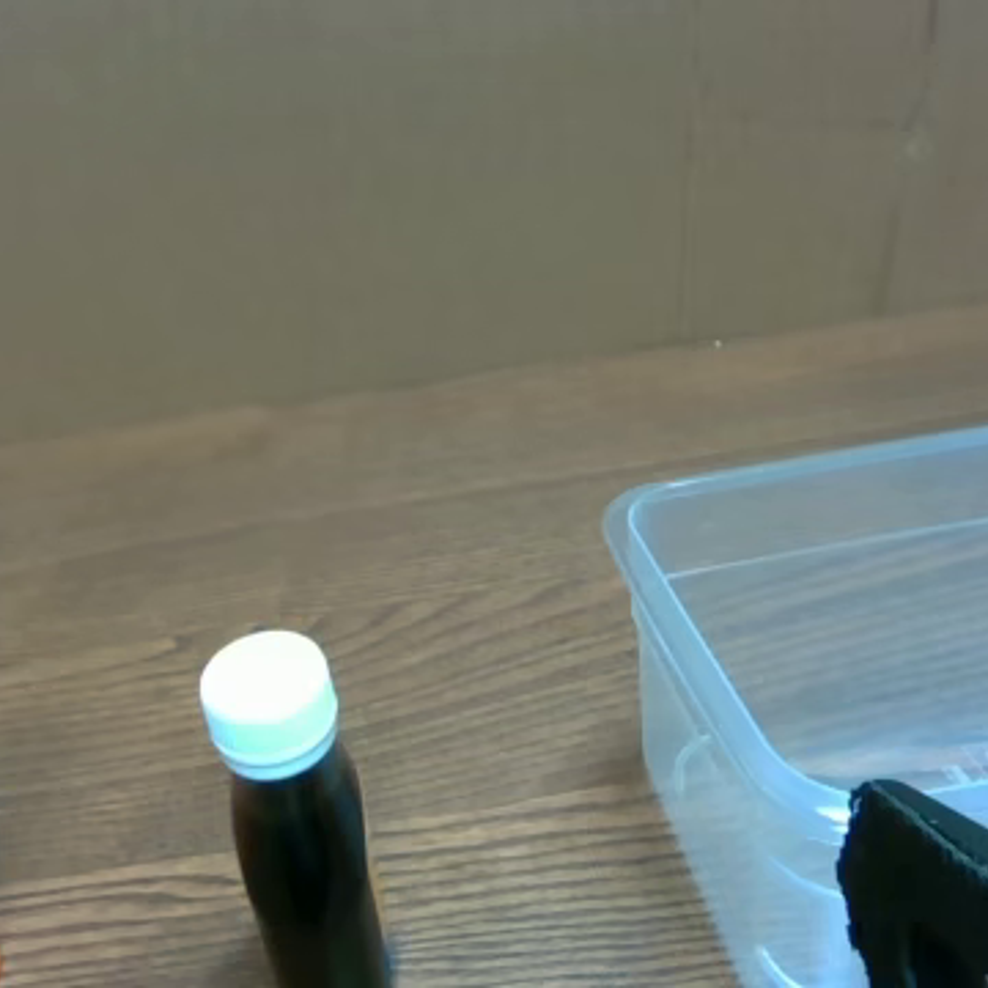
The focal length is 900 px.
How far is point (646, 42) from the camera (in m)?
0.52
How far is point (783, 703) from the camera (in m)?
0.32
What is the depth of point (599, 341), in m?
0.62
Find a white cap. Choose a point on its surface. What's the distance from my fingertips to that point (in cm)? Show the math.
Where the fingertips would meet: pixel (406, 812), depth ≈ 9.5 cm
White cap: pixel (267, 695), depth ≈ 18.3 cm
Forward = object depth − fingertip depth = 18.3 − 9.5 = 8.8 cm
Right of the fingertips ≈ -2.9 cm
Down from the fingertips ≈ 0.7 cm
Straight-line distance = √(forward² + right² + down²) = √(8.8² + (-2.9)² + 0.7²) = 9.3 cm
